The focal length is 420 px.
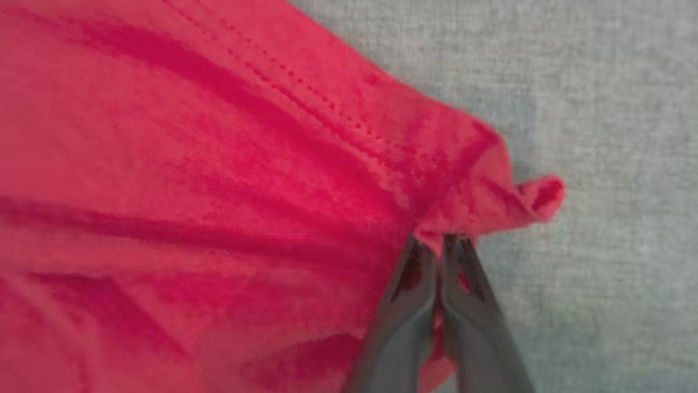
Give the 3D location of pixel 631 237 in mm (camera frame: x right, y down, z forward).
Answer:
(67, 10, 89)

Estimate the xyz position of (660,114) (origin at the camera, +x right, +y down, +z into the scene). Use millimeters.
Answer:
(71, -19, 85)

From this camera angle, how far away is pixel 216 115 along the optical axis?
0.345ft

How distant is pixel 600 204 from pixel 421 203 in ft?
0.139

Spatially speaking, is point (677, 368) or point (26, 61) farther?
point (26, 61)

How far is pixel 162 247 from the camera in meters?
0.111

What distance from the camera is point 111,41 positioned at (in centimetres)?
10.9

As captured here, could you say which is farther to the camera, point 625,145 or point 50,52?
point 50,52

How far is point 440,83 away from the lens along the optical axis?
9.5cm

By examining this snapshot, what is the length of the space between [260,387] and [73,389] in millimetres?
52

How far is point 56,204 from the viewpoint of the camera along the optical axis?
0.379 ft

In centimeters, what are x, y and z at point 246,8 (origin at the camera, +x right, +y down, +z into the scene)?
(-2.3, -4.3, 10.1)

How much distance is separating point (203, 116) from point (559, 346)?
10.3cm

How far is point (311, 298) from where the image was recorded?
0.103 meters

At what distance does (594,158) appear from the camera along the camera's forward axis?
0.089 meters

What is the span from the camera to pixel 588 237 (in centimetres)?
9.1

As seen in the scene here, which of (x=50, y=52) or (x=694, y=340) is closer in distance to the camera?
(x=694, y=340)

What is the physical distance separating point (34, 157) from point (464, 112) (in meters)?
0.106

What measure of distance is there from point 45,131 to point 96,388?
6.7 centimetres

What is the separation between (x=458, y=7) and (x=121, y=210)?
0.309ft

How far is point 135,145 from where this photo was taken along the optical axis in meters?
0.110
